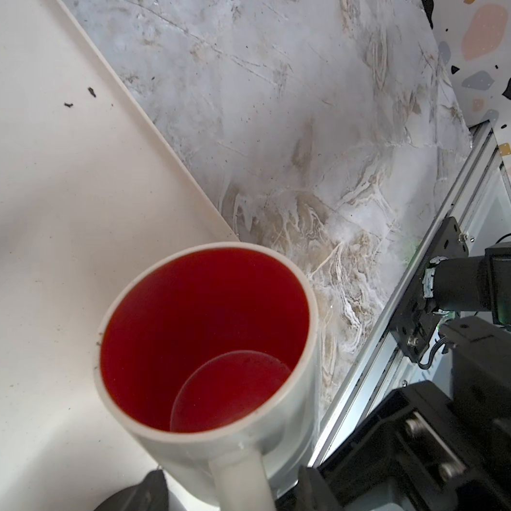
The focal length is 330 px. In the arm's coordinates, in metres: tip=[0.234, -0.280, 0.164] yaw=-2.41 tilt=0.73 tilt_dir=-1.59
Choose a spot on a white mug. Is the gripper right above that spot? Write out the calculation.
White mug: at (255, 433)
Going straight down, the gripper lands at: (231, 492)
Gap right in the picture ≈ 0.006 m
Gap up in the picture ≈ 0.015 m
Picture right, in the arm's axes = (cos(yaw), sin(yaw)) = (cos(-2.41), sin(-2.41)) = (-0.744, -0.668)
Picture up, in the arm's axes = (-sin(yaw), cos(yaw)) = (0.668, -0.744)
Move = gap right × picture right + gap up × picture up = 0.006 × (-0.744, -0.668) + 0.015 × (0.668, -0.744) = (0.006, -0.015) m
Goal = tip + move = (0.234, -0.280) + (0.006, -0.015) = (0.240, -0.295) m
Length of the move = √(0.006² + (-0.015)²) = 0.016 m
Lined up (within 0.02 m)? 0.016 < 0.02, so yes
